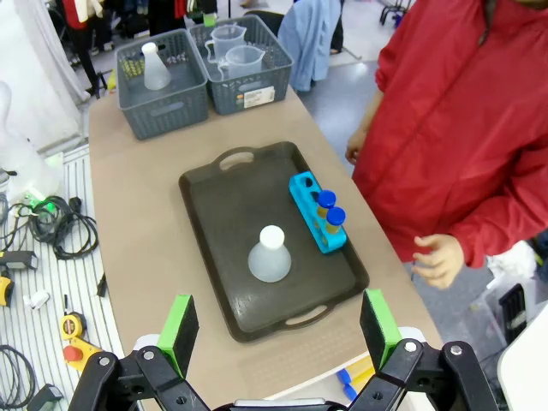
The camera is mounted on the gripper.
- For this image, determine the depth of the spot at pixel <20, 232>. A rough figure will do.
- Looks like 0.74 metres.
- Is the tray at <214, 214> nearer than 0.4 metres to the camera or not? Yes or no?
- No.
